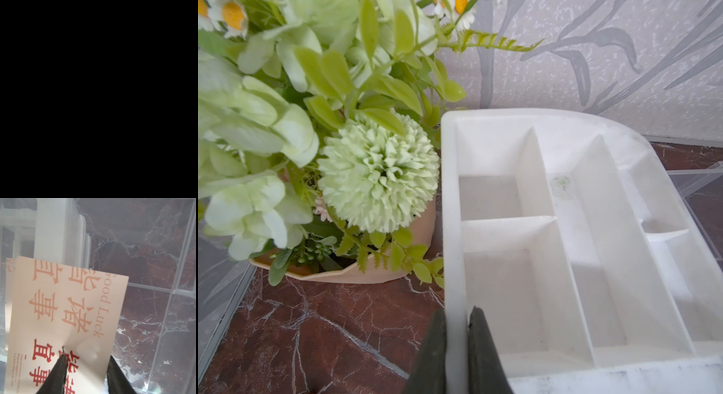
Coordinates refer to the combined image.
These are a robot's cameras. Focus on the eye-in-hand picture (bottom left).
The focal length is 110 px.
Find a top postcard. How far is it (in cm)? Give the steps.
Position in the image: (67, 308)
Edges: (10, 324), (113, 343)
Size in pixels = √((113 - 10)² + (343 - 324)²) = 105 px
Real size ≈ 9.0 cm
Distance = focal length × real size / size in pixels = 110 × 9.0 / 105 = 9.4 cm
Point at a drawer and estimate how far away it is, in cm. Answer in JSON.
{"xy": [186, 316], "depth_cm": 20.4}
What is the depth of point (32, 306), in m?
0.094
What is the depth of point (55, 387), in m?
0.064
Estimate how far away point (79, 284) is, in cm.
8.3
